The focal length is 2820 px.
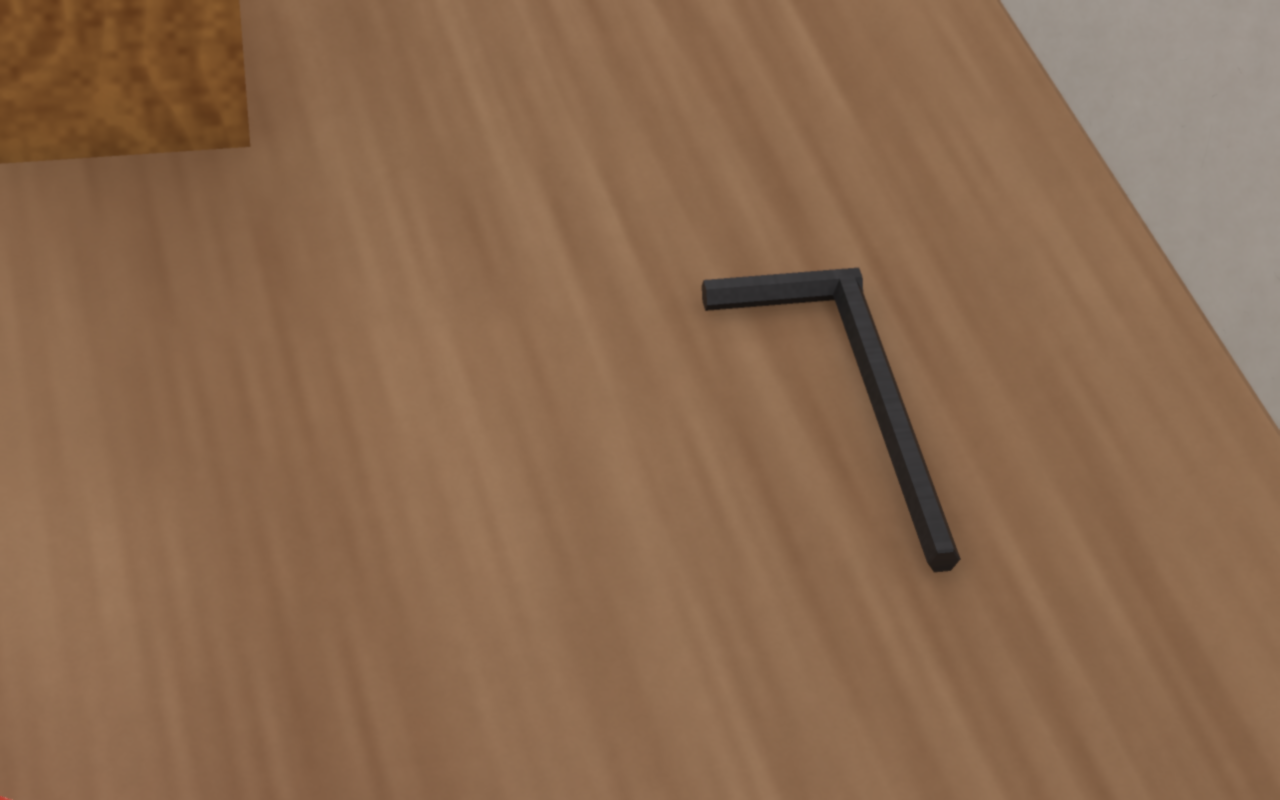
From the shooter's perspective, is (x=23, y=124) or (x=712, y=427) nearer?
(x=712, y=427)

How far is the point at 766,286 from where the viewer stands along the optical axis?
426 mm

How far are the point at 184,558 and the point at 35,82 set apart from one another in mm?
99

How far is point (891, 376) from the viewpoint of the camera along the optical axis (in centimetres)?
41.1

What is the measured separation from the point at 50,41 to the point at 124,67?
0.040 feet

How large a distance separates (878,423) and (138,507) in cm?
10.5

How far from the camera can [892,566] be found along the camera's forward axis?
0.386 meters

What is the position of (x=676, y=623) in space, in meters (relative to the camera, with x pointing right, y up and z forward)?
(0.005, -0.030, 0.376)

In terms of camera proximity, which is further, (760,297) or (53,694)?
(760,297)

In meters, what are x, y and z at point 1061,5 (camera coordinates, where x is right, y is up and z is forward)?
(0.126, 0.118, 0.842)

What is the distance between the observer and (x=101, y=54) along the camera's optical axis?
442 mm

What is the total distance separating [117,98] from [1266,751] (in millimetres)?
206

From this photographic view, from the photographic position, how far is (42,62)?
44.1cm

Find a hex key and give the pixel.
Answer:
[872, 377]

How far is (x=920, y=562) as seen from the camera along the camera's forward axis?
38.6cm

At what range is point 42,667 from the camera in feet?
1.204

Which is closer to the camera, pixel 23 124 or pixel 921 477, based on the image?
pixel 921 477

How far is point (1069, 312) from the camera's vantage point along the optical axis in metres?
0.430
